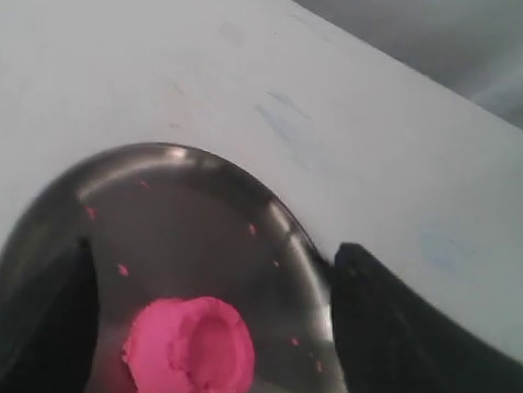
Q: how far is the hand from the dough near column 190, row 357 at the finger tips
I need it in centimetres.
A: 20.1 cm.
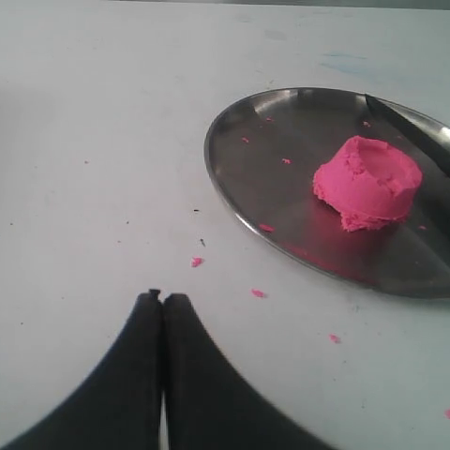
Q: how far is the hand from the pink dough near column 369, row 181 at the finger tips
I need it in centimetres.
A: 26.2 cm.
